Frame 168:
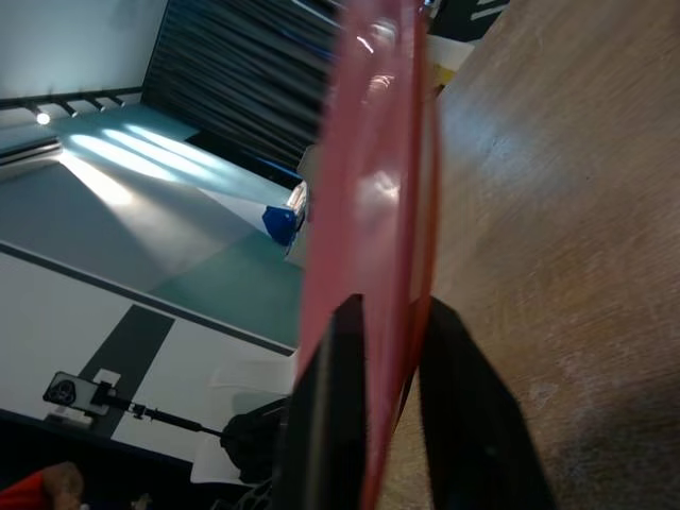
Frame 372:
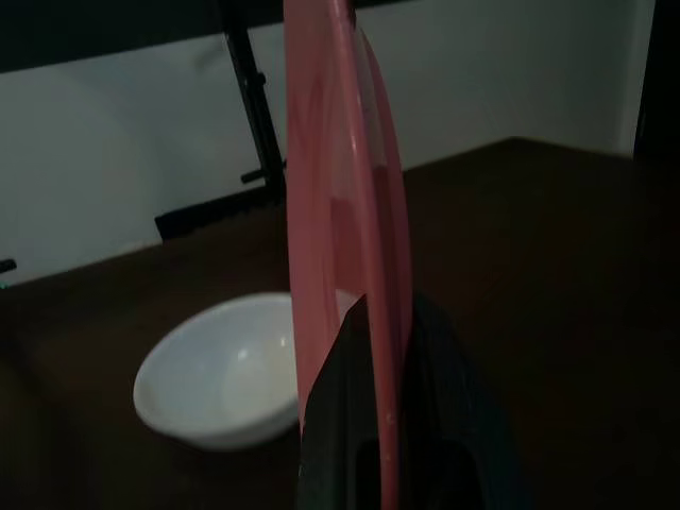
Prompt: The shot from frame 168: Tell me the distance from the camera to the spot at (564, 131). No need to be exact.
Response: Around 31 cm.

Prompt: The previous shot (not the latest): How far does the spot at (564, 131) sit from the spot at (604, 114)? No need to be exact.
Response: 3 cm

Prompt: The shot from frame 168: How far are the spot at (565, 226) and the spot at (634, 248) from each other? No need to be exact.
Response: 6 cm

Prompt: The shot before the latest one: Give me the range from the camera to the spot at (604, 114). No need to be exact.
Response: Its depth is about 27 cm.

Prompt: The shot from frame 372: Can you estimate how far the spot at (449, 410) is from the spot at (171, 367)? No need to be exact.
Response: Around 30 cm.

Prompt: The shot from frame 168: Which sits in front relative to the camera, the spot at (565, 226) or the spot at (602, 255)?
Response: Closer: the spot at (602, 255)

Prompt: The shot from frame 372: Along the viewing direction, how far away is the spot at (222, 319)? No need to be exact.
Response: 36 cm from the camera.

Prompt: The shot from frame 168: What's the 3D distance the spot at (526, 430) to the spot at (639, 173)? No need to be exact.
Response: Roughly 21 cm in a straight line.

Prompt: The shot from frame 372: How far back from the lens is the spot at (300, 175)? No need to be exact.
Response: Somewhere near 19 cm.

